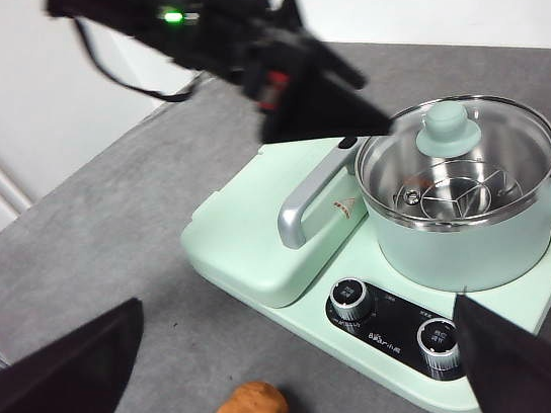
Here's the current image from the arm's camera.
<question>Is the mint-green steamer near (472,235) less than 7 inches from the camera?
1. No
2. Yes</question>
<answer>1</answer>
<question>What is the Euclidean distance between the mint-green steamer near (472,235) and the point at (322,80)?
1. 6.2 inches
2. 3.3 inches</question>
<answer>1</answer>
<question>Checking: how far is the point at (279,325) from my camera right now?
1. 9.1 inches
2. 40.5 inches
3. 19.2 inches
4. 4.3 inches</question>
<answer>3</answer>
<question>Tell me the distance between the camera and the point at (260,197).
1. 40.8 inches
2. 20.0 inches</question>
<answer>2</answer>
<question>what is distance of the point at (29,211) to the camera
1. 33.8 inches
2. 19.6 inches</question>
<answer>1</answer>
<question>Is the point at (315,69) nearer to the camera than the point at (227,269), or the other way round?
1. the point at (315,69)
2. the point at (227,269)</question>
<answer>1</answer>
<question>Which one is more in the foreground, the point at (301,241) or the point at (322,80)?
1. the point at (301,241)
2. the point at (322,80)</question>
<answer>2</answer>
